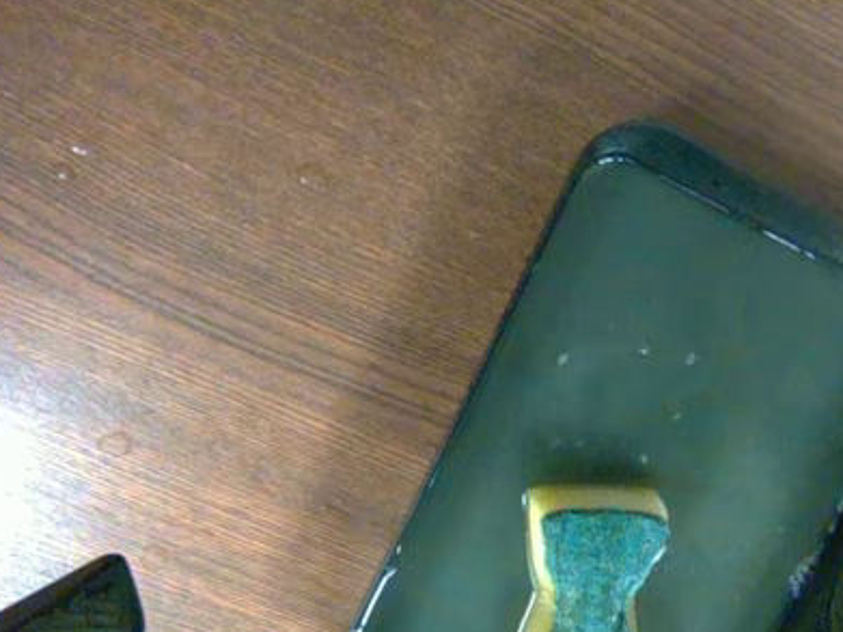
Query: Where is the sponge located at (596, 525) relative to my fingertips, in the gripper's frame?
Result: 0.042m to the right, 0.112m down and 0.143m forward
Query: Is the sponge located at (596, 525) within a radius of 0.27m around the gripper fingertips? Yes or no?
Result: Yes
